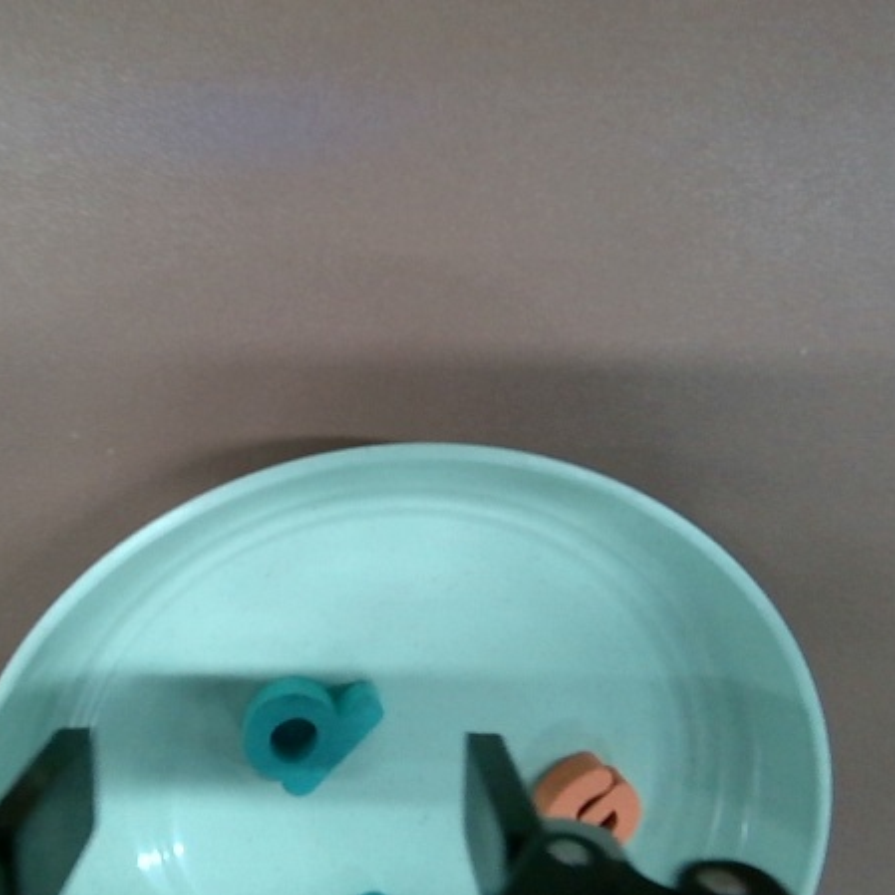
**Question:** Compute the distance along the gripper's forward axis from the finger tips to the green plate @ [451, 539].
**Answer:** About 0.013 m.

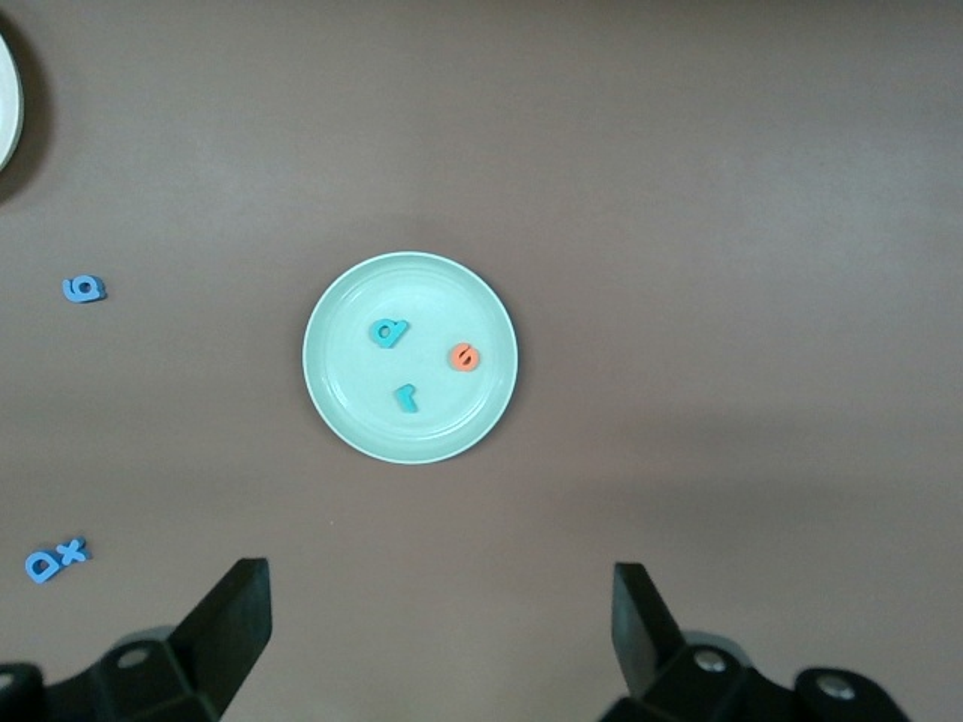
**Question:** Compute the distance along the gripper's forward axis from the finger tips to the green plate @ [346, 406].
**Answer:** About 0.395 m.

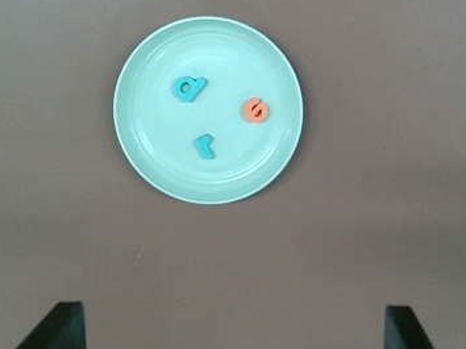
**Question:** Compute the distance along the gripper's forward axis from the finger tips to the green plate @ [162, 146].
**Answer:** About 0.396 m.

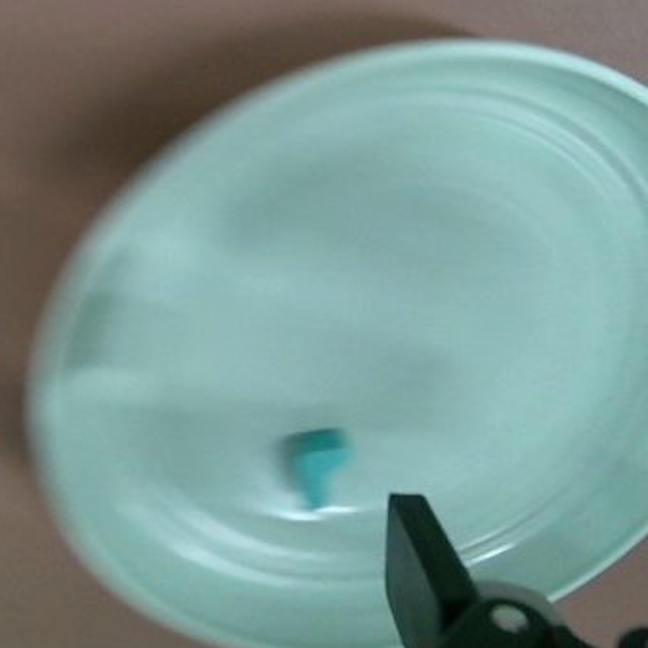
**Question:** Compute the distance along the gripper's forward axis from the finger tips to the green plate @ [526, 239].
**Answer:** About 0.045 m.

